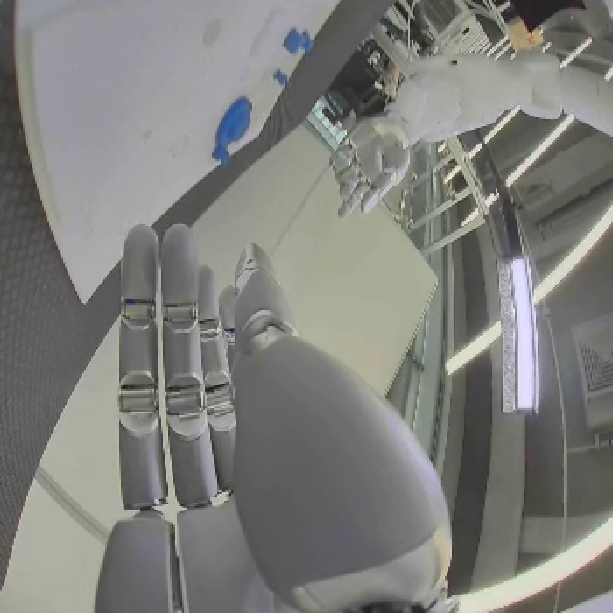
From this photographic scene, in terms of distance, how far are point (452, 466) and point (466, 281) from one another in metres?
1.75

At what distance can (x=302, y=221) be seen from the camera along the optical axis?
1.11 m

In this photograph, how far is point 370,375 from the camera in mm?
1221

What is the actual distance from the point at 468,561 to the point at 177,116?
8.928 ft

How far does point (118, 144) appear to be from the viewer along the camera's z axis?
0.12 meters

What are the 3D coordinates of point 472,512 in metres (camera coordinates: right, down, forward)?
(1.561, 1.464, 1.518)

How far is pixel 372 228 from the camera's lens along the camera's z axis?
1272 millimetres

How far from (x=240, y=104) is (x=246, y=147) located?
18.8 cm

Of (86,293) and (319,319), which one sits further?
(319,319)

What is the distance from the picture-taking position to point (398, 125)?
1.214ft

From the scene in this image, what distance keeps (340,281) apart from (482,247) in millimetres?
2469

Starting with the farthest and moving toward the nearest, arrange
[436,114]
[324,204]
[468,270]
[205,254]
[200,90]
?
[468,270]
[324,204]
[205,254]
[436,114]
[200,90]

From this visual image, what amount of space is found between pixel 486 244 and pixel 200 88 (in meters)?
3.29

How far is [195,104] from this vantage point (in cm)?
18.1

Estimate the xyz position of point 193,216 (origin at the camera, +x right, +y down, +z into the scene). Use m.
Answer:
(-0.208, -0.139, 0.403)

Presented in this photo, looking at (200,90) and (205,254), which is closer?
(200,90)

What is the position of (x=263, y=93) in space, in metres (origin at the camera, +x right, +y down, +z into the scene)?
(-0.060, -0.253, 0.297)

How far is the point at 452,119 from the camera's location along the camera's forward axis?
340 mm

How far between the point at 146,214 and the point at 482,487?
2.64 meters

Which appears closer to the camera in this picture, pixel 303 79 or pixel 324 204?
pixel 303 79

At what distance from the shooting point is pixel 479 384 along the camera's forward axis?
2.04 metres

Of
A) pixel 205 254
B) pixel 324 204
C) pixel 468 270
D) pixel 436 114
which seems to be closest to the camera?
pixel 436 114

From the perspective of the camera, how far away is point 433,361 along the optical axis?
87.80 inches
